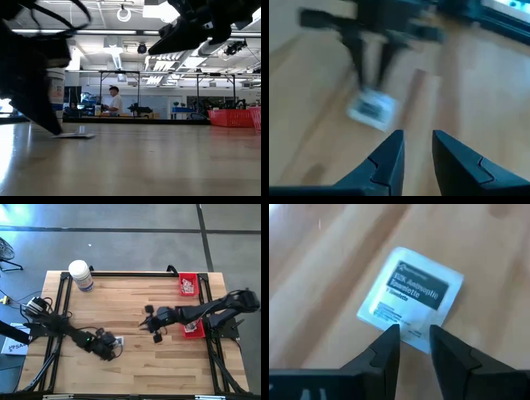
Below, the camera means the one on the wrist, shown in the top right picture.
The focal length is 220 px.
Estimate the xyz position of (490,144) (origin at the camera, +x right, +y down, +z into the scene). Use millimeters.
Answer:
(128, 67, 308)

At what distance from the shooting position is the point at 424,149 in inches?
10.95

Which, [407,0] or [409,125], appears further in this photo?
[409,125]

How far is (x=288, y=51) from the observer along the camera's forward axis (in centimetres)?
31.9

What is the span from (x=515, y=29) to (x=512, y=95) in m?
0.21

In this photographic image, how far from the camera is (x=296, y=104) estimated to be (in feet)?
0.89

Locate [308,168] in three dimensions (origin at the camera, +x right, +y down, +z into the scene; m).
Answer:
(-0.097, 0.075, 0.229)

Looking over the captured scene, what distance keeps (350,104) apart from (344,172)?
9.1cm

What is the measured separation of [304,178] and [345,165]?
4.3cm

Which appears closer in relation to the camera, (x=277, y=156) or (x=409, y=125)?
(x=277, y=156)

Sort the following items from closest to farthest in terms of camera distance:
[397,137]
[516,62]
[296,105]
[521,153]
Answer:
[397,137], [296,105], [521,153], [516,62]

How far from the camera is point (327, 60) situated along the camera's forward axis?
0.33 meters

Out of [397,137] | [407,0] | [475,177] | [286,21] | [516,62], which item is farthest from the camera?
[516,62]

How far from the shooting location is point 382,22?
228mm

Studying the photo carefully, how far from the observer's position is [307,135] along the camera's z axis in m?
0.25

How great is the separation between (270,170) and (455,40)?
0.39 m

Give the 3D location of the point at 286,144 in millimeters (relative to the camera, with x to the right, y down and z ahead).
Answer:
(-125, 52, 239)

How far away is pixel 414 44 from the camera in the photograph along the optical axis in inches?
15.97

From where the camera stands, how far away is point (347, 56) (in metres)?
0.34

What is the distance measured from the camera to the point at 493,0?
1.829 feet

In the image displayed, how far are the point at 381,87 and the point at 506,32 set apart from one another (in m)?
0.36

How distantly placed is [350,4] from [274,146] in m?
0.31

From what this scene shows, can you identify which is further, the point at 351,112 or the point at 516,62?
the point at 516,62
